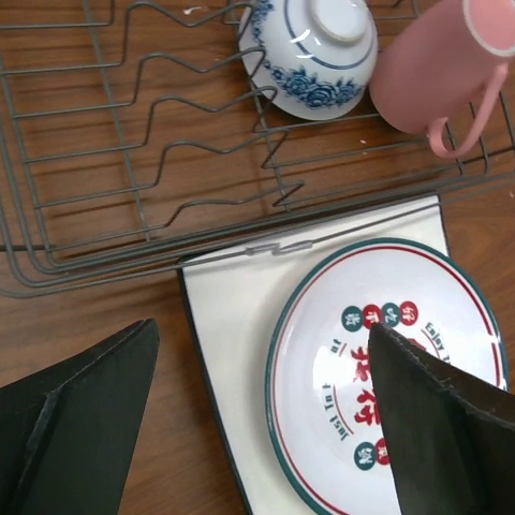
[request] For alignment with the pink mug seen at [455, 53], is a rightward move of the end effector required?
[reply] Yes
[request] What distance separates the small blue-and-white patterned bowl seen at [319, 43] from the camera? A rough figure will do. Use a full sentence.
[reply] The z-distance from the camera to the small blue-and-white patterned bowl seen at [319, 43] is 30 centimeters.
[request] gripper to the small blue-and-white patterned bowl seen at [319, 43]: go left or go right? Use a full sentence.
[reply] Relative to my fingers, the small blue-and-white patterned bowl seen at [319, 43] is on my right.
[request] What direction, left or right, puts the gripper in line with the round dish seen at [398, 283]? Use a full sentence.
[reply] The side of the gripper that the round dish seen at [398, 283] is on is the right.
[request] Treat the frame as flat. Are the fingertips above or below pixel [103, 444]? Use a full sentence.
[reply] The fingertips appear above pixel [103, 444] in the frame.
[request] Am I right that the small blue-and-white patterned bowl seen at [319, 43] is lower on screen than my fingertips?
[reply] No.
